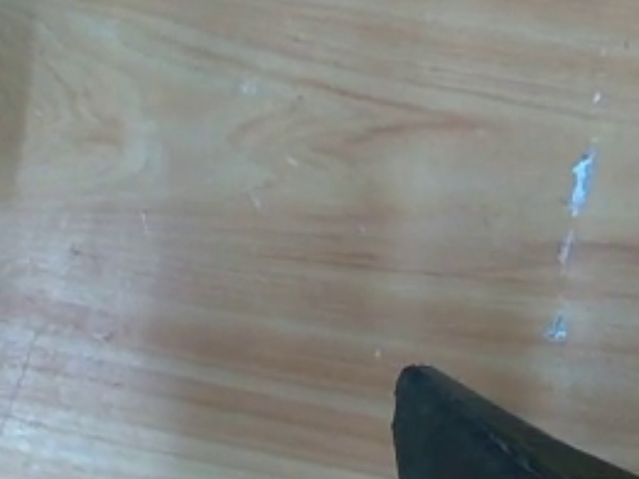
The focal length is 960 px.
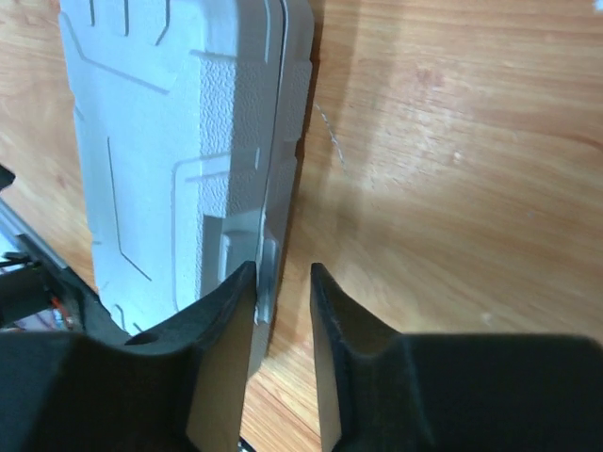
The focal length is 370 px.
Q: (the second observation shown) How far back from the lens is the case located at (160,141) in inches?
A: 5.4 inches.
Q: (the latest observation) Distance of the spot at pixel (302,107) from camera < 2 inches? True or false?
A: False.
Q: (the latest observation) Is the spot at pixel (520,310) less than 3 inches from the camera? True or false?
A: False.
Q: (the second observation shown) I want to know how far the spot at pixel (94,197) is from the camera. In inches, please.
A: 7.7 inches.
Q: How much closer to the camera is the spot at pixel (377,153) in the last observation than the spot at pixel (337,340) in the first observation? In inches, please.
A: 3.5 inches.
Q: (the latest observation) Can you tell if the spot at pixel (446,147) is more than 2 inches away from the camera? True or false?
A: True.
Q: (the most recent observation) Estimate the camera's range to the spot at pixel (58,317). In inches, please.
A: 19.0 inches.
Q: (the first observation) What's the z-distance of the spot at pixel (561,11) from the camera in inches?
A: 8.8 inches.
